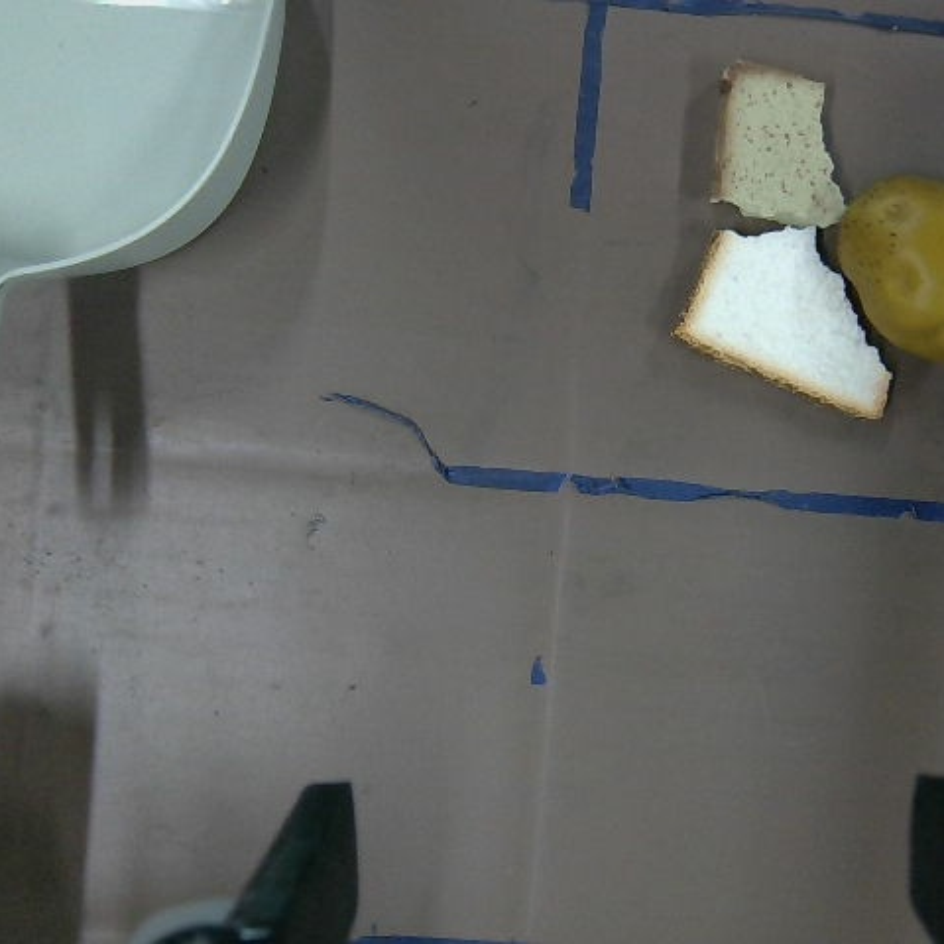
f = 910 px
Would taping a card over the left half of the image leave the white bread slice at (769, 313) mostly uncovered?
1. yes 2. no
Answer:
1
Suppose the white bread slice at (769, 313) was accidentally set down in the dustpan at (97, 122)'s spot. To return it, should it go left or right in this view?
1. left 2. right
Answer:
2
Rotating the picture 90 degrees counterclockwise, which would sit farther left, the dustpan at (97, 122) or the white bread slice at (769, 313)?
1. the dustpan 2. the white bread slice
Answer:
1
Suppose a haze effect is added that grows stronger toward the top of the picture; which of the dustpan at (97, 122) or the white bread slice at (769, 313) looks hazier?
1. the white bread slice 2. the dustpan
Answer:
2
